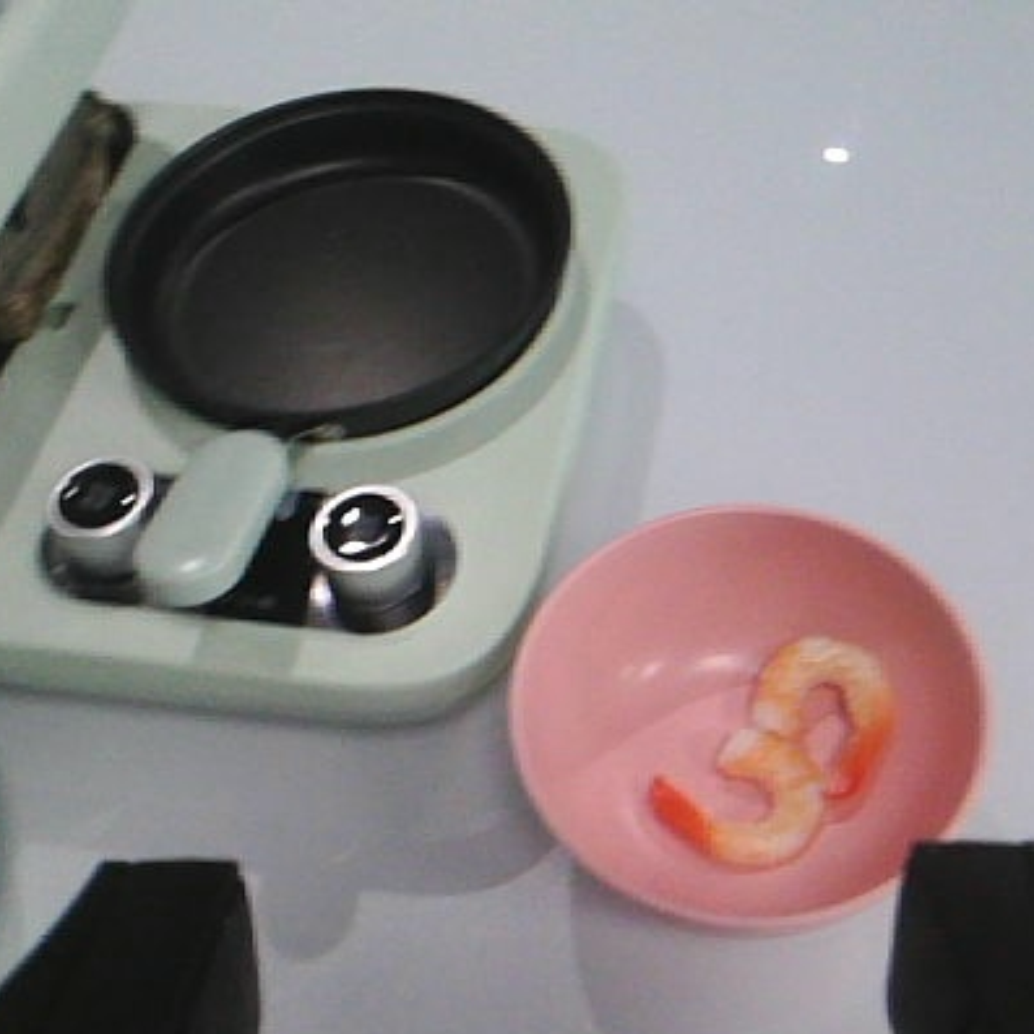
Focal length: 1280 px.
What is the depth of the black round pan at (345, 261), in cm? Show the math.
True size ~ 16.1 cm
Opposite edges: (107, 270), (565, 255)
Size in pixels = sqrt((565 - 107)**2 + (270 - 255)**2) = 458 px
Depth = focal length * true size / size in pixels = 1280 * 16.1 / 458 = 45.0 cm
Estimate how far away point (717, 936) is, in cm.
38.4
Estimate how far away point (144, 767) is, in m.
0.428
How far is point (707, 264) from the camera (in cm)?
54.5
